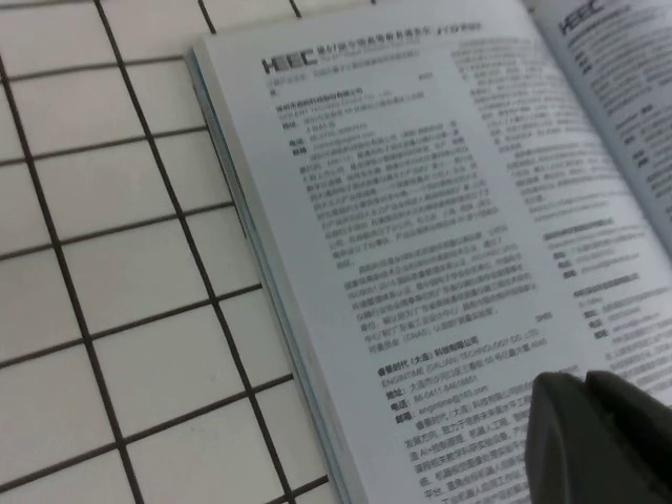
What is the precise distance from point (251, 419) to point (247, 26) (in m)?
0.21

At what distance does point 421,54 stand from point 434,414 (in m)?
0.20

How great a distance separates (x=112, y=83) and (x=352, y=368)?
0.18 metres

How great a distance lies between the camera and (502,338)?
11.82 inches

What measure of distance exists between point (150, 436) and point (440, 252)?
0.16 metres

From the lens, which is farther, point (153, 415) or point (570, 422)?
point (153, 415)

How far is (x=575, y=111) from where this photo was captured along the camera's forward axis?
37.2 cm

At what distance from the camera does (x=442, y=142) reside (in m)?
0.34

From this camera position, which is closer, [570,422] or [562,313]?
[570,422]

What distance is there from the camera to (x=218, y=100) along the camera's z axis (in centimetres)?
31.5

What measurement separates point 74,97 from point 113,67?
2.6 cm

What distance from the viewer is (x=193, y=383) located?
0.897 feet

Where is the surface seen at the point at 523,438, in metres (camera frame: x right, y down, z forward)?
(0.085, 0.079, 0.284)

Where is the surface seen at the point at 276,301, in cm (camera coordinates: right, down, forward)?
(-2.5, 1.9, 28.6)

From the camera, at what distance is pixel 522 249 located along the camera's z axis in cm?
32.2

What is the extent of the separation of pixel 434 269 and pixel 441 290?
0.01 meters

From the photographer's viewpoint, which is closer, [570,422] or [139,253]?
[570,422]

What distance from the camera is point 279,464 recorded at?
0.879 ft

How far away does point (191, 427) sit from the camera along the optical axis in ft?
0.88

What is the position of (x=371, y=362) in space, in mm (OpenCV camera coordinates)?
(17, 46, 280)

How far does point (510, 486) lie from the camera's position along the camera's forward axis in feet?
0.90
